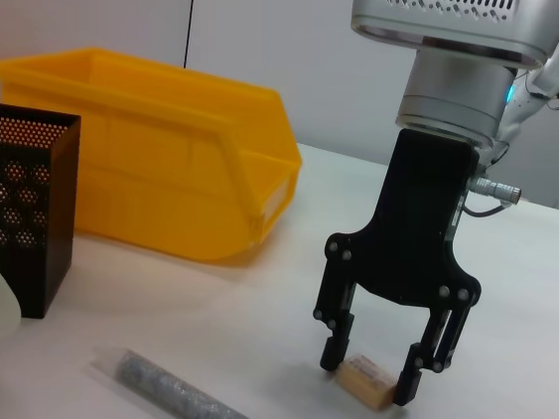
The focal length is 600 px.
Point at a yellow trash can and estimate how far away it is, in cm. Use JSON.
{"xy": [191, 158], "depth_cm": 43.2}
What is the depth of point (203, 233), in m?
0.454
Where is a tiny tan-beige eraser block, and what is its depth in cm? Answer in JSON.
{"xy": [367, 381], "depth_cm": 34.8}
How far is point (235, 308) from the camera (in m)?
0.419
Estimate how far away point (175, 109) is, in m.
0.418
